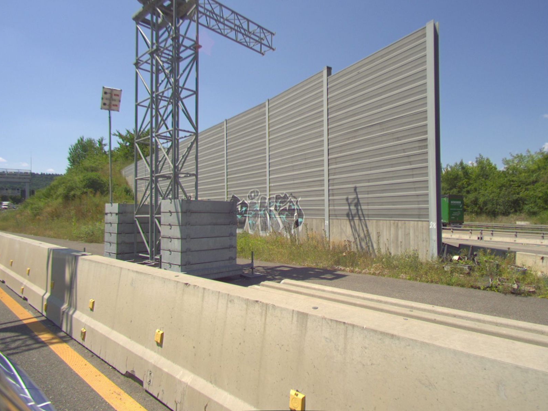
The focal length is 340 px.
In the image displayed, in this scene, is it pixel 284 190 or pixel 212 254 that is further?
pixel 284 190

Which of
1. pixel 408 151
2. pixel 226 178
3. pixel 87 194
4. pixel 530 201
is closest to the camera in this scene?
pixel 408 151

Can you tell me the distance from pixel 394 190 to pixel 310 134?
4224 mm

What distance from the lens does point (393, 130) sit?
8962 millimetres

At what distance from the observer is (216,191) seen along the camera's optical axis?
19.0m

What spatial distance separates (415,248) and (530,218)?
136 ft

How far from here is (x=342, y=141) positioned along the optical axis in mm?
10749

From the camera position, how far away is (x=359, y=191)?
1003 cm

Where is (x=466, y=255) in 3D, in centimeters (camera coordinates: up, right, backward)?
(-114, 451, -785)

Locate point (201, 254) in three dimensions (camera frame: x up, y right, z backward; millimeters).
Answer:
(-896, -1359, -6525)

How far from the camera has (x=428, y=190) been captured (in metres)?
8.08

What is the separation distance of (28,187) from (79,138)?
11457 millimetres

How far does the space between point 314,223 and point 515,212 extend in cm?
4225

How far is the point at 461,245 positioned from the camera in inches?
377

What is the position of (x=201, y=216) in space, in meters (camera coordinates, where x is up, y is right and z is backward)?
(-0.20, -1.37, -6.55)

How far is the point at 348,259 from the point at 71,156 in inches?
2563

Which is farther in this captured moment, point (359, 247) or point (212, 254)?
point (359, 247)

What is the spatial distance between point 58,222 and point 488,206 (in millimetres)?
47875

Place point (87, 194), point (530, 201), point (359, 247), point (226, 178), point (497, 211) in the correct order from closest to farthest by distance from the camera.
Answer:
point (359, 247), point (226, 178), point (87, 194), point (530, 201), point (497, 211)

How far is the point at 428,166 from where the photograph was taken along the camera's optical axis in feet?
26.5

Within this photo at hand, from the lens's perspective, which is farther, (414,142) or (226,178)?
(226,178)

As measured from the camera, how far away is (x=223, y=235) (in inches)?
272

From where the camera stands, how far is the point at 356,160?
10.2m
